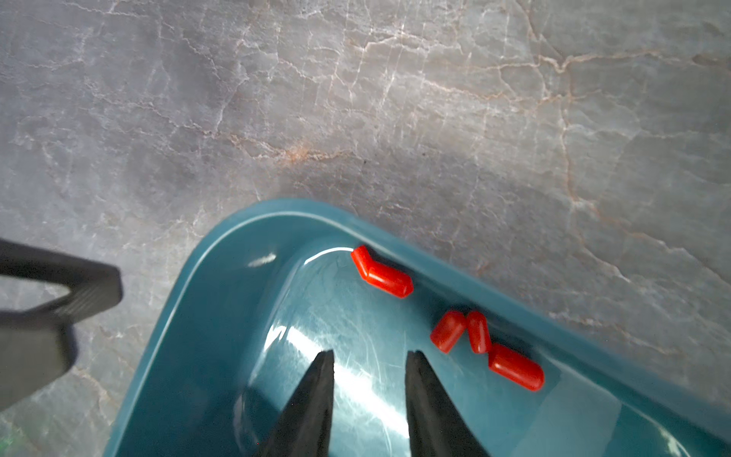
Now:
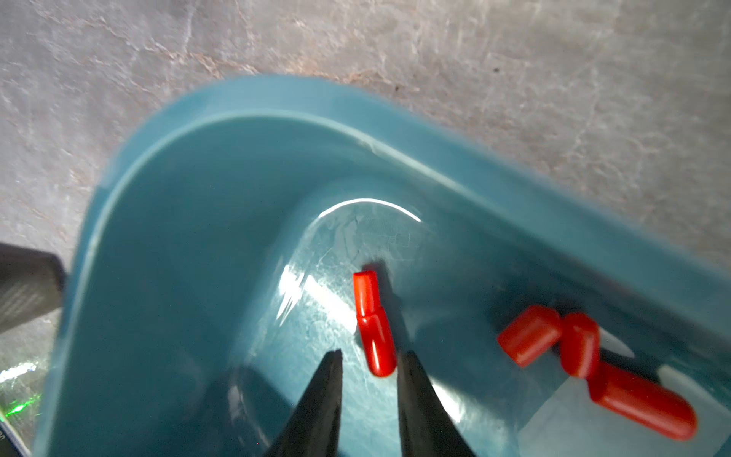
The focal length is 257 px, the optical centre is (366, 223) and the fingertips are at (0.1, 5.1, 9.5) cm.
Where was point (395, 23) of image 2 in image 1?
[363, 123]
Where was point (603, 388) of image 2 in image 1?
[493, 359]
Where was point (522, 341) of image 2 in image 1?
[443, 336]
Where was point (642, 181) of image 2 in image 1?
[507, 219]
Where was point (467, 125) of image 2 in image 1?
[408, 185]
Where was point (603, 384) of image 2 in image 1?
[493, 356]
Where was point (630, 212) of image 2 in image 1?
[503, 238]
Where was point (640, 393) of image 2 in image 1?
[514, 361]
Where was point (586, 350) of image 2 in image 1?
[481, 334]
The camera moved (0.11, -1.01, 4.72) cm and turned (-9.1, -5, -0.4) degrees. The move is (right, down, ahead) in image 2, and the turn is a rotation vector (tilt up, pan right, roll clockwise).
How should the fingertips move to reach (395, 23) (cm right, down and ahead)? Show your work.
Same point in image 1: (363, 123)
Lens distortion: small
Corrected for the turn = (363, 123) rotated by (9.1, 5, 0.4) degrees = (387, 72)
Disparity in y = 72 - 23 = 49 px
Pixels from centre = 72 - 223 = -151 px
Depth = (focal length * move down - pixels from centre * move ahead) / disparity = (257 * (-1.01) - (-151) * 4.72) / 49 = (-259.57 - (-712.72)) / 49 = 453.15 / 49 = 9.2 cm
Right of the camera ≈ 1.0 cm
Down from the camera ≈ -6.7 cm
From the fingertips = (right, down, depth) - fingertips = (1.0, -6.7, 9.2) - (0.1, 5.1, 9.5) = (0.9, -11.8, -0.3) cm
Between the fingers? no
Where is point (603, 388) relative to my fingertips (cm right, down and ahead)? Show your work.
Same point in image 1: (493, 359)
Lens distortion: small
Corrected for the turn = (493, 359) rotated by (9.1, 5, 0.4) degrees = (511, 316)
Disparity in x = 511 - 603 = -92 px
Pixels from centre = 511 - 366 = 145 px
Depth = (focal length * move right - pixels from centre * move ahead) / disparity = (257 * 0.11 - 145 * 4.72) / (-92) = (28.27 - 684.4) / (-92) = -656.13 / (-92) = 7.1 cm
Right of the camera ≈ 6.6 cm
Down from the camera ≈ 4.3 cm
From the fingertips = (right, down, depth) - fingertips = (6.6, 4.3, 7.1) - (0.1, 5.1, 9.5) = (6.5, -0.8, -2.4) cm
Between the fingers? no
